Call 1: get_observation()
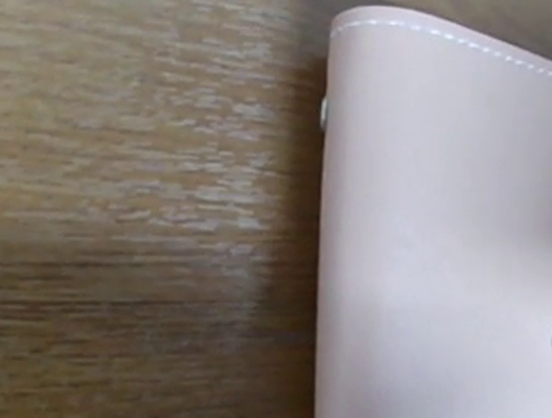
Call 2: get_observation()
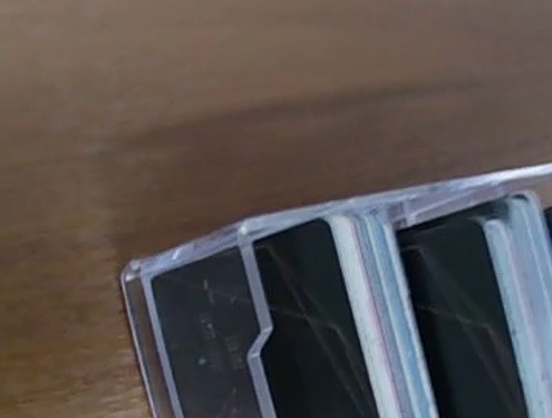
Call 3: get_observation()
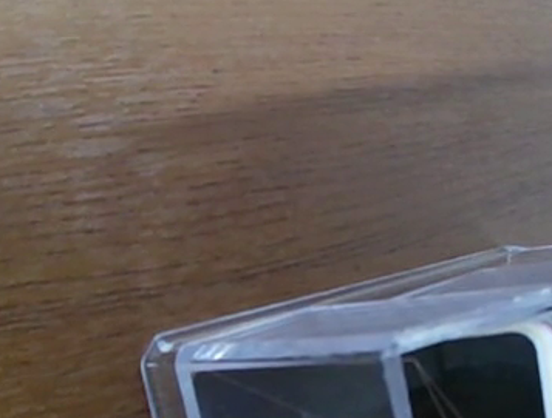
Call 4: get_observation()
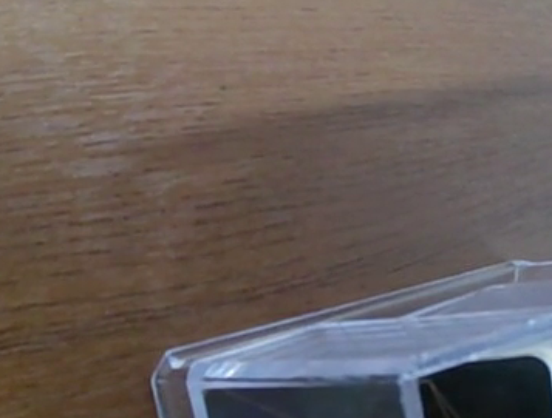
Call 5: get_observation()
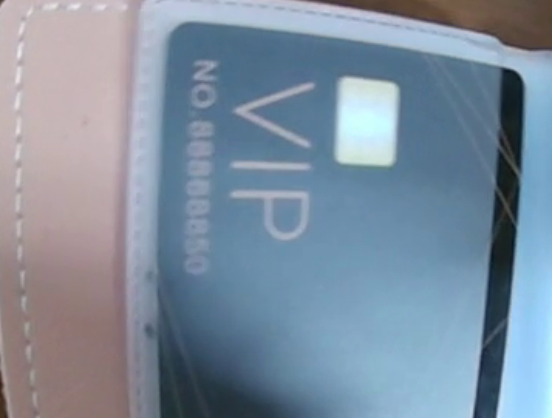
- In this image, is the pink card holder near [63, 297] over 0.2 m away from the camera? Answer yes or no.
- no
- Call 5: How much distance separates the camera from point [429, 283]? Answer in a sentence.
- The distance between the camera and point [429, 283] comes out to 0.094 m.
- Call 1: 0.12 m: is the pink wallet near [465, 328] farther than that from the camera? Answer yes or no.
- no
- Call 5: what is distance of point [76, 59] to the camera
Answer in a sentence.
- From the look of it, point [76, 59] is 0.078 m from the camera.
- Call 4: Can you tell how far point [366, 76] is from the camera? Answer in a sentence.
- Point [366, 76] lies at roughly 0.138 m from the camera.
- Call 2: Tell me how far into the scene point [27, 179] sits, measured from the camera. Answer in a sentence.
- The picture puts point [27, 179] at a depth of 0.166 m.
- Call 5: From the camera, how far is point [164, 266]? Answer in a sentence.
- Point [164, 266] is at a depth of 0.080 m.
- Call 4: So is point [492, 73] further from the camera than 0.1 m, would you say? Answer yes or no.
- yes
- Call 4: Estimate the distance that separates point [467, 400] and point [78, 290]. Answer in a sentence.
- The Euclidean distance from point [467, 400] to point [78, 290] measures 0.063 m.
